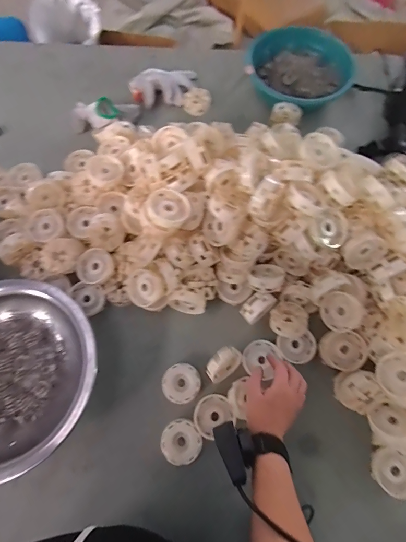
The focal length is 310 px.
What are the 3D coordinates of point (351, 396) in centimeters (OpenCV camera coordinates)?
(24.0, 20.3, 51.0)

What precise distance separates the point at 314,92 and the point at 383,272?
0.501 metres

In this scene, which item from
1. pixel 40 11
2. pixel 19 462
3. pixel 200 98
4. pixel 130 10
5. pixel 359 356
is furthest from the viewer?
pixel 130 10

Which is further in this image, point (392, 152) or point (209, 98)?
point (209, 98)

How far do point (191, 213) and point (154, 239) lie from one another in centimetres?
7.7

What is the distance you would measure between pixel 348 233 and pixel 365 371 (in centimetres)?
23.2

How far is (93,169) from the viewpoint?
609mm

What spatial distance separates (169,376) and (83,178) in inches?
16.32

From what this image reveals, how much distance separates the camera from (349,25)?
1.474 metres

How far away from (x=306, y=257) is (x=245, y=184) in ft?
0.518

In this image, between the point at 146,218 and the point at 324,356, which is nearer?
the point at 146,218

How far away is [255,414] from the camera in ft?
1.540

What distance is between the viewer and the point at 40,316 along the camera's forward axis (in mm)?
601

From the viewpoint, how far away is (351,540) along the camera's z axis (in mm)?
511

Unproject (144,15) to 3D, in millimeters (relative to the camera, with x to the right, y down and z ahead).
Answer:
(-355, -1547, 1869)

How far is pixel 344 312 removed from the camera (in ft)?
1.743

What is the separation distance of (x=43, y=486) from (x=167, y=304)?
0.353m

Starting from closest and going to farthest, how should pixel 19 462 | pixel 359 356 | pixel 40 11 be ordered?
pixel 19 462, pixel 359 356, pixel 40 11

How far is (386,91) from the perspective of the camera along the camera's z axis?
2.592 ft

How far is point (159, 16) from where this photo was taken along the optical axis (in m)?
1.857

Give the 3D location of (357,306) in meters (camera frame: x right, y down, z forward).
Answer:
(0.259, 0.060, 0.523)

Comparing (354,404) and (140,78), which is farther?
(140,78)

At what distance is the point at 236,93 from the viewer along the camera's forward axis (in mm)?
829
